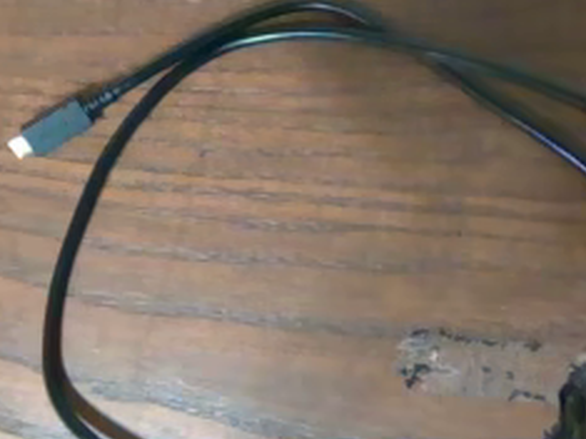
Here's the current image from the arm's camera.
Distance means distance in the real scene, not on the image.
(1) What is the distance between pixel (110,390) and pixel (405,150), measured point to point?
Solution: 109mm
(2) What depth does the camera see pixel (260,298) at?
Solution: 234mm
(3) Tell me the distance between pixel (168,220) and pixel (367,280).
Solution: 59mm
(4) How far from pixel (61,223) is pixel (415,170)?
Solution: 105mm
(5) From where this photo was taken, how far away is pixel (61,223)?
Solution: 241mm
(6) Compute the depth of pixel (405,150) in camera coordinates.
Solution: 233mm
